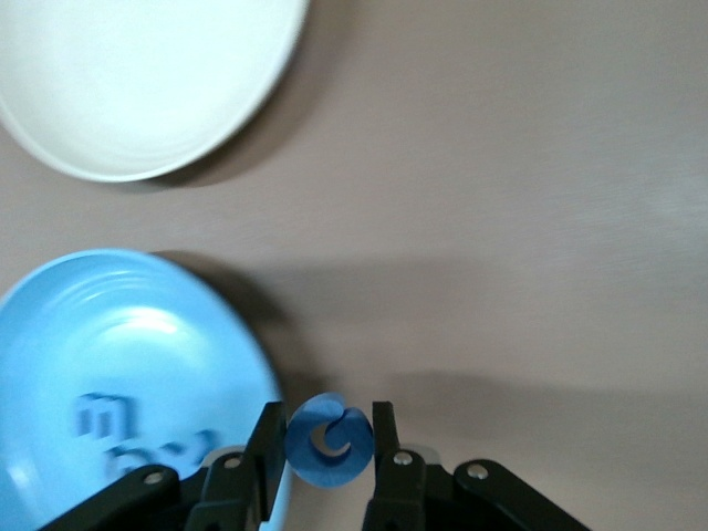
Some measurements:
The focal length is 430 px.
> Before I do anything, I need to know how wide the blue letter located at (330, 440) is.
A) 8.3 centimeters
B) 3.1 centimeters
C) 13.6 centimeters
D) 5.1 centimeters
B)
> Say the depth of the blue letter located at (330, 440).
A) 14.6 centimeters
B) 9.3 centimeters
A)
